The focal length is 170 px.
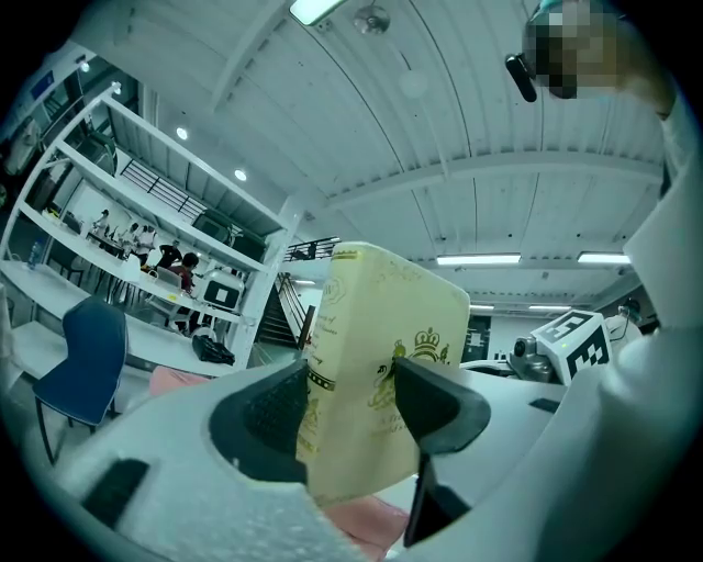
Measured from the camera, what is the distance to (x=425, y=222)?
2.25m

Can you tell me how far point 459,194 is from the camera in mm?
1626

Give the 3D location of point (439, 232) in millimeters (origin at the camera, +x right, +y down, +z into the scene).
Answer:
(1363, -720, 2335)

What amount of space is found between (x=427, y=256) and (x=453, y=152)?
6.847 ft

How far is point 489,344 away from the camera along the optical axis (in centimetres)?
438.1

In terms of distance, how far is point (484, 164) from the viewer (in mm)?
1076

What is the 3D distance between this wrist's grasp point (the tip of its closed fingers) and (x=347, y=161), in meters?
2.09

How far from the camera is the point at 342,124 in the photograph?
1.26 metres

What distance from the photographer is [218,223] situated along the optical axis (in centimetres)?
103.4

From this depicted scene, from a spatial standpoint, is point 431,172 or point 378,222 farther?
point 378,222

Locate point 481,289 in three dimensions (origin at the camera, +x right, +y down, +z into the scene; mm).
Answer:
(3401, 279, 3687)

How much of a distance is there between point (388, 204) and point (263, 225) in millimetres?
1624

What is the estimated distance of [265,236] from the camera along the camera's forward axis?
63.62 inches

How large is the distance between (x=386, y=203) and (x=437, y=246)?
1241mm

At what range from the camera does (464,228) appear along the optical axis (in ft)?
6.88

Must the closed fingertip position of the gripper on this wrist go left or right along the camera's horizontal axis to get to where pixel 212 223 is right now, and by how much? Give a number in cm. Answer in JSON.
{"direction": "left", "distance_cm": 105.5}

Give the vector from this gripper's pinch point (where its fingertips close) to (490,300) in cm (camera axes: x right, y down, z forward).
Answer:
(385.9, 55.1, 370.2)

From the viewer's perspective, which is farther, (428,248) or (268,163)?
(428,248)

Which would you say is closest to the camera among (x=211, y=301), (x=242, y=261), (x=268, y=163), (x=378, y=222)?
(x=211, y=301)

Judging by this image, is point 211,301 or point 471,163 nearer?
point 211,301

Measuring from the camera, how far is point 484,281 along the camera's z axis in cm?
327.9

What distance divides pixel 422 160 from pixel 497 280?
3336mm

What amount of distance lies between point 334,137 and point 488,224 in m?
2.22

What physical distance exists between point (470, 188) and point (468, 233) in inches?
33.26

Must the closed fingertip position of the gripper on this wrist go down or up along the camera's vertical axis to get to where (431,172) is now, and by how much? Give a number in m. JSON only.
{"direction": "up", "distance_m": 1.099}

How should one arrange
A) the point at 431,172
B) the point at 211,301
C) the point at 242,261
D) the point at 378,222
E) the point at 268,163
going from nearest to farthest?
the point at 211,301 → the point at 242,261 → the point at 431,172 → the point at 268,163 → the point at 378,222

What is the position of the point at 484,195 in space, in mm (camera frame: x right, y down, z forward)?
(1548, -963, 1500)
